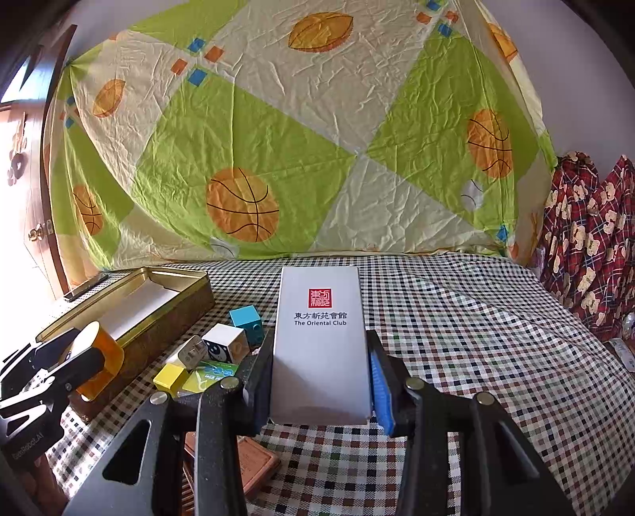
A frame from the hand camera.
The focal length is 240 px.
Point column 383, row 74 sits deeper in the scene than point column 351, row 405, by 0.263 m.
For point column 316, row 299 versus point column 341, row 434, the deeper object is point column 341, row 434.
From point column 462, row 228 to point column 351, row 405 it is 0.496 m.
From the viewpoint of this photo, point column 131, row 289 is 0.369 m away.
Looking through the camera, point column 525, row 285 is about 0.340 m away.
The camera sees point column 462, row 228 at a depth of 0.456 m.
